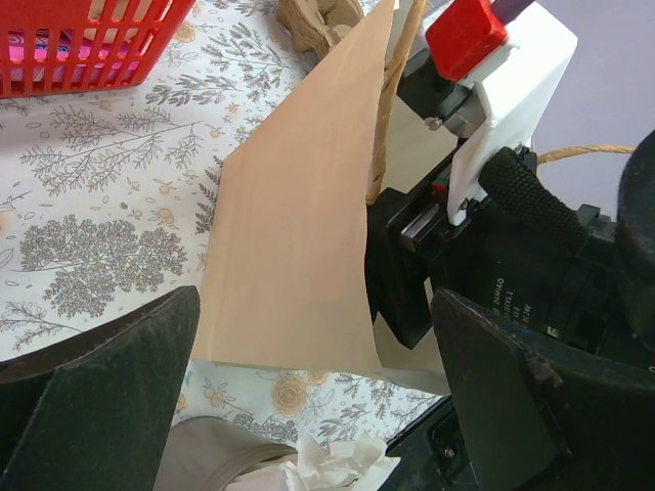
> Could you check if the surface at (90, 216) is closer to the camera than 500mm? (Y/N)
Y
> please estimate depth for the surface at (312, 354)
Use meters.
From the viewpoint of this photo, the surface at (312, 354) is 0.190m away.
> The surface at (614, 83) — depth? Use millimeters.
Along the camera's viewing axis, the surface at (614, 83) is 566mm out.
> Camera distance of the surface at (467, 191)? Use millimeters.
The distance from the camera to the surface at (467, 191) is 155mm.
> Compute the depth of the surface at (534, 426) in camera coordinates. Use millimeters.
Looking through the camera, the surface at (534, 426) is about 81mm away.
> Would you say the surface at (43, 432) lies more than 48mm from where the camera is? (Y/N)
Y
